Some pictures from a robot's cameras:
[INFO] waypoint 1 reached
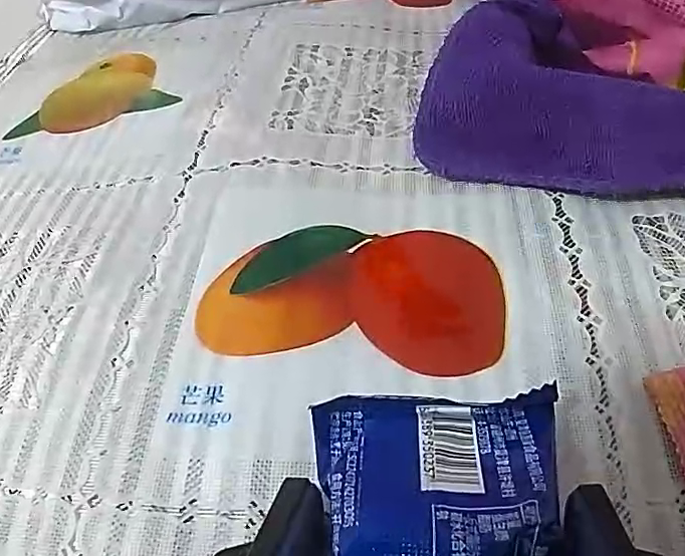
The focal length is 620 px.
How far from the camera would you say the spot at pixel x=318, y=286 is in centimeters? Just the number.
16.7
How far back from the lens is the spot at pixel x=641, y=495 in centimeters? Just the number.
11.6
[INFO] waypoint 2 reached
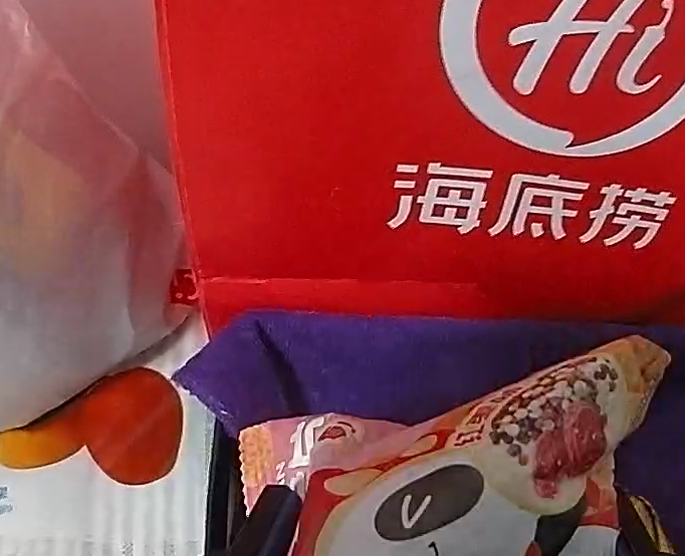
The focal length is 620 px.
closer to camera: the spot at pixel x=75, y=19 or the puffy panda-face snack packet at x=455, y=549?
puffy panda-face snack packet at x=455, y=549
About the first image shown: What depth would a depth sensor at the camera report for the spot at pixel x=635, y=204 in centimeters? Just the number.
18.3
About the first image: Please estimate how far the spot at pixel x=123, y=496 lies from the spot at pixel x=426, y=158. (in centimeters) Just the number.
13.5
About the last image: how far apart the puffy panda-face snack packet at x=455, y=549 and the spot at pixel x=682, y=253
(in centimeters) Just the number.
16.8
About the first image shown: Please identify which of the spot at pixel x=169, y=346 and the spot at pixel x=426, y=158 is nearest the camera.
spot at pixel x=169, y=346
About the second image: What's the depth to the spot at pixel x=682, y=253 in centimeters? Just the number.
20.3
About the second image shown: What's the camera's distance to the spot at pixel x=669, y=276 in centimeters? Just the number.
21.2
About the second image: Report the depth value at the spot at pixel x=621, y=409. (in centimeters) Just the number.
9.4
